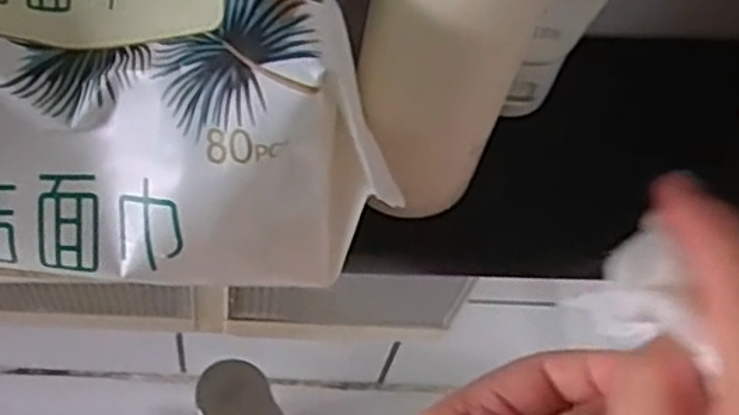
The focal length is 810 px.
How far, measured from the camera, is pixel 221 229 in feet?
0.67

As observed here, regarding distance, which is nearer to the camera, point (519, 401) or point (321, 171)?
point (321, 171)

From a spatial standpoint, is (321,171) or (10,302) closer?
(321,171)

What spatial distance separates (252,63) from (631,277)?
14.8 centimetres

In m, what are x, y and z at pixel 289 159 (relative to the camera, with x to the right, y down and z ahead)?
(-0.021, -0.012, 0.201)

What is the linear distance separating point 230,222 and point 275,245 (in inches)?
0.72

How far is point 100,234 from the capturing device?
205 mm

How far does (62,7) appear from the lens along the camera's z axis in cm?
20.1

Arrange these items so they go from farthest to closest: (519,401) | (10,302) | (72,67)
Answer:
(10,302), (519,401), (72,67)

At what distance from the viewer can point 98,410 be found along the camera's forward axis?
620 millimetres

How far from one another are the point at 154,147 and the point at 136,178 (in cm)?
1.1

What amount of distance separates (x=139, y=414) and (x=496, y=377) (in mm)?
397

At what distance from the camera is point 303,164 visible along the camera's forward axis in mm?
206

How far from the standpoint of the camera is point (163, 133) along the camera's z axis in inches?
7.62

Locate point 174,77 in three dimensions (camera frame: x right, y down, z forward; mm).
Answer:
(-47, -31, 188)

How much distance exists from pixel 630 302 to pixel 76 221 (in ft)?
0.55

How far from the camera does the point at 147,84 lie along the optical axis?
0.19 m

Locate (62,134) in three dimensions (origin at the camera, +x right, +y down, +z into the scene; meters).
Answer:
(-0.079, -0.019, 0.198)

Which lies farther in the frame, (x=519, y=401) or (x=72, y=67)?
(x=519, y=401)

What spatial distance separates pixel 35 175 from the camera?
198mm

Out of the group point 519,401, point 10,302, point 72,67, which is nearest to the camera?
point 72,67

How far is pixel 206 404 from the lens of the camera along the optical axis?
48.8 cm
